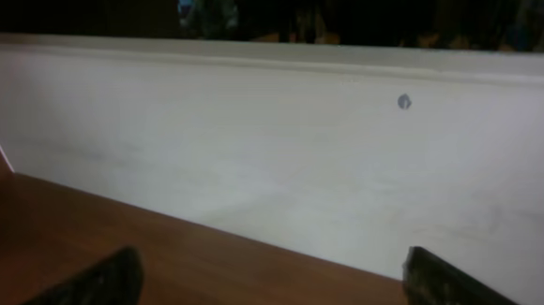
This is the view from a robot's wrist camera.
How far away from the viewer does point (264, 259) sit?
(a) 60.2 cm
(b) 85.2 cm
(a) 60.2 cm
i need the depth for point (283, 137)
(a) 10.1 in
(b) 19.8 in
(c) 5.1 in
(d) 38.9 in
(b) 19.8 in
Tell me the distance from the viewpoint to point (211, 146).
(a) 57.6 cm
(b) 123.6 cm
(a) 57.6 cm
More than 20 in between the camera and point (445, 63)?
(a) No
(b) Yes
(a) No
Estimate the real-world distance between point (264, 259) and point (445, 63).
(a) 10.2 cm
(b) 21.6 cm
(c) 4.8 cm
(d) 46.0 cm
(d) 46.0 cm
